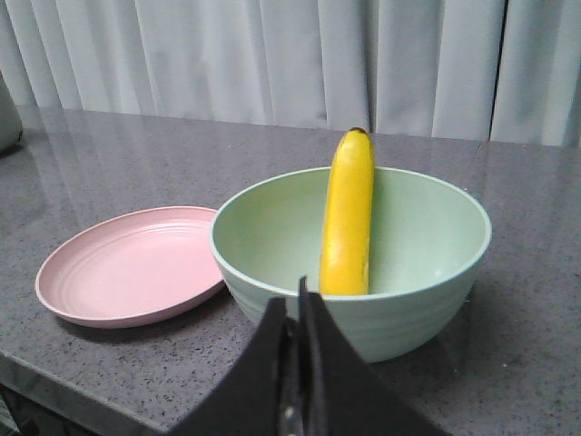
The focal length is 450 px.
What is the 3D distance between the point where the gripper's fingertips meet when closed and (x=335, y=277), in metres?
0.235

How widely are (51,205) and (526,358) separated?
597mm

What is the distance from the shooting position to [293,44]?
809mm

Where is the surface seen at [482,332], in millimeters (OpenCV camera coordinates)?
(150, 97, 348)

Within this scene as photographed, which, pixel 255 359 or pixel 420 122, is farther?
pixel 420 122

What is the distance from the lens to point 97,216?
0.587 meters

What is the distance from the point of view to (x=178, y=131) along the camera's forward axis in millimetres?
924

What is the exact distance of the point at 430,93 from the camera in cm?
75.2

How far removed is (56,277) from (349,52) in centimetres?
57.2

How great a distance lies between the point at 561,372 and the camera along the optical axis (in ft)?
1.010

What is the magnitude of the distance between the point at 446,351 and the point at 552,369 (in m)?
0.069

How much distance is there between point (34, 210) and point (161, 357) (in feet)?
1.267

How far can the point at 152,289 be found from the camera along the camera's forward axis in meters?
0.424

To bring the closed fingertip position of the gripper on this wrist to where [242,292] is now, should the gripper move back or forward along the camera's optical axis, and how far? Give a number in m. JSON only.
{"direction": "forward", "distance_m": 0.161}

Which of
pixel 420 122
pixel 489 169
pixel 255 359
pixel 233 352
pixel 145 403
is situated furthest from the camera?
pixel 420 122

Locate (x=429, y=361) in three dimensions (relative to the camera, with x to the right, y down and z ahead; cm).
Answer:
(10.3, 11.2, 32.6)

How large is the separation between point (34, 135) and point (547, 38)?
3.210 feet

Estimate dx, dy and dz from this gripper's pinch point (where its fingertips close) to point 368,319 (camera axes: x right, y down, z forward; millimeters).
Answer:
(42, 30, 134)

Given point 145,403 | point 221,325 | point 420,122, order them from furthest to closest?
1. point 420,122
2. point 221,325
3. point 145,403

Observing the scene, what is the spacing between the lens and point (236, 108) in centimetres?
93.7

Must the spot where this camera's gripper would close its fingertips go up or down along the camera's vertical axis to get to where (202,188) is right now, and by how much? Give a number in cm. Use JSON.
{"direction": "up", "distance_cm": 6.0}

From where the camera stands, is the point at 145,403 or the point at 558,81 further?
the point at 558,81

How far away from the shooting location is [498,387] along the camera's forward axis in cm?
30.2

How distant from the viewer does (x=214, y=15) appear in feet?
2.849

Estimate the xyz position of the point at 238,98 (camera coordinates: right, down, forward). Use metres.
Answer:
(-0.102, -0.225, 0.925)

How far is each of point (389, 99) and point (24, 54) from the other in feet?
3.231

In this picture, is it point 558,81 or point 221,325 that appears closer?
point 221,325
